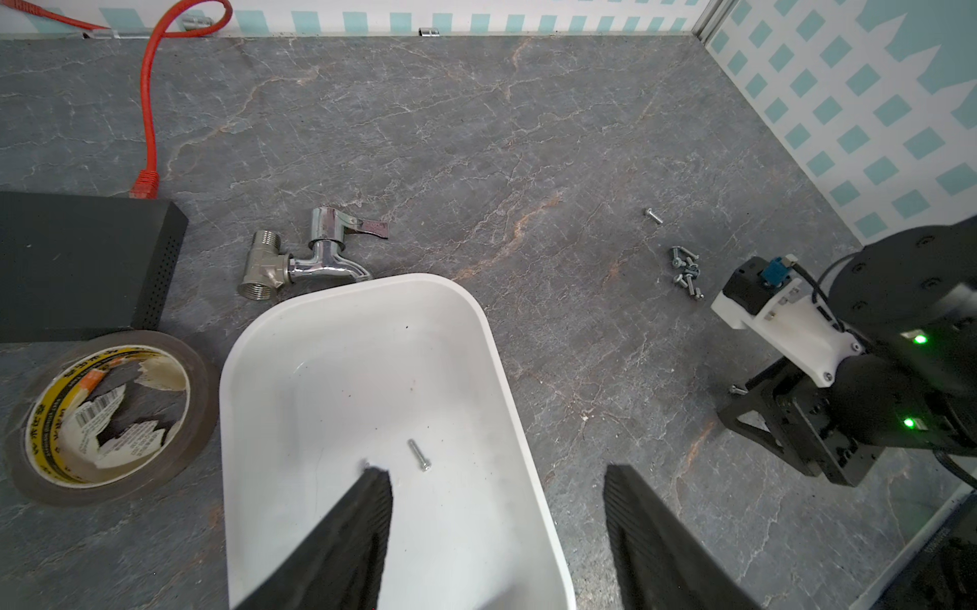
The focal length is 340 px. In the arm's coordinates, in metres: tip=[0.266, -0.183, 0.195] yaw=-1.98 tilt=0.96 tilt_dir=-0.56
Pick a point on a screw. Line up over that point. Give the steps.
Screw: at (425, 464)
Going straight down, the gripper lands at: (440, 485)
Offset right in the picture ≈ -0.012 m
Offset up in the picture ≈ 0.012 m
Picture right, in the arm's axes = (cos(yaw), sin(yaw)) = (cos(-1.98), sin(-1.98)) = (-0.398, -0.917)
Picture up, in the arm's axes = (-sin(yaw), cos(yaw)) = (0.917, -0.398)
Move = offset right × picture right + offset up × picture up = -0.012 × (-0.398, -0.917) + 0.012 × (0.917, -0.398) = (0.016, 0.006) m
Target = tip + move = (0.266, -0.183) + (0.016, 0.006) = (0.282, -0.177) m
Distance to move = √(0.016² + 0.006²) = 0.017 m
Lined up already (within 0.02 m)? 0.017 < 0.02, so yes
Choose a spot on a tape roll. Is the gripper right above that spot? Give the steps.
Tape roll: at (110, 471)
Going straight down, the gripper lands at: (440, 485)
Offset right in the picture ≈ -0.204 m
Offset up in the picture ≈ 0.008 m
Picture right, in the arm's axes = (cos(yaw), sin(yaw)) = (cos(-1.98), sin(-1.98)) = (-0.398, -0.917)
Picture up, in the arm's axes = (-sin(yaw), cos(yaw)) = (0.917, -0.398)
Move = offset right × picture right + offset up × picture up = -0.204 × (-0.398, -0.917) + 0.008 × (0.917, -0.398) = (0.089, 0.184) m
Target = tip + move = (0.266, -0.183) + (0.089, 0.184) = (0.355, 0.001) m
Distance to move = √(0.089² + 0.184²) = 0.204 m
Lined up (within 0.02 m)? 0.204 ≥ 0.02, so no
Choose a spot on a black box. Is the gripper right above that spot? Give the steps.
Black box: at (89, 252)
Going straight down, the gripper lands at: (440, 485)
Offset right in the picture ≈ -0.257 m
Offset up in the picture ≈ 0.136 m
Picture right, in the arm's axes = (cos(yaw), sin(yaw)) = (cos(-1.98), sin(-1.98)) = (-0.398, -0.917)
Picture up, in the arm's axes = (-sin(yaw), cos(yaw)) = (0.917, -0.398)
Move = offset right × picture right + offset up × picture up = -0.257 × (-0.398, -0.917) + 0.136 × (0.917, -0.398) = (0.227, 0.182) m
Target = tip + move = (0.266, -0.183) + (0.227, 0.182) = (0.493, -0.001) m
Distance to move = √(0.227² + 0.182²) = 0.291 m
Lined up (within 0.02 m)? 0.291 ≥ 0.02, so no
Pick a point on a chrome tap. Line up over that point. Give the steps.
Chrome tap: at (273, 270)
Going straight down, the gripper lands at: (440, 485)
Offset right in the picture ≈ -0.143 m
Offset up in the picture ≈ 0.141 m
Picture right, in the arm's axes = (cos(yaw), sin(yaw)) = (cos(-1.98), sin(-1.98)) = (-0.398, -0.917)
Picture up, in the arm's axes = (-sin(yaw), cos(yaw)) = (0.917, -0.398)
Move = offset right × picture right + offset up × picture up = -0.143 × (-0.398, -0.917) + 0.141 × (0.917, -0.398) = (0.186, 0.075) m
Target = tip + move = (0.266, -0.183) + (0.186, 0.075) = (0.452, -0.108) m
Distance to move = √(0.186² + 0.075²) = 0.201 m
Lined up already (within 0.02 m)? 0.201 ≥ 0.02, so no
